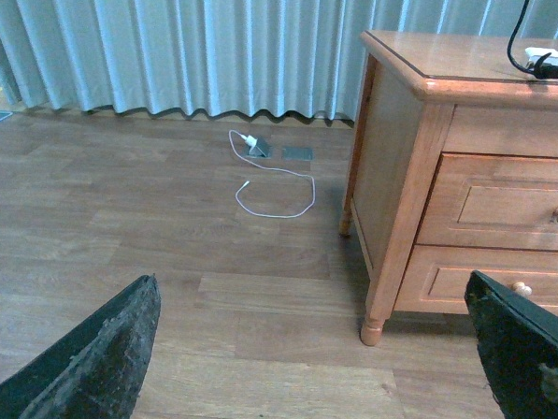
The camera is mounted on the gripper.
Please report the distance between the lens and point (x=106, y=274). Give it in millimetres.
873

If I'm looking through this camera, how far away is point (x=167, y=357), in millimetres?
689

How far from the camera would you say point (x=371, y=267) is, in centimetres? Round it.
70

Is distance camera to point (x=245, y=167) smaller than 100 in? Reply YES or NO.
YES

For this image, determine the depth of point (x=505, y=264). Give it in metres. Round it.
0.59

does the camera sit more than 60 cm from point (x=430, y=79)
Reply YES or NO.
NO

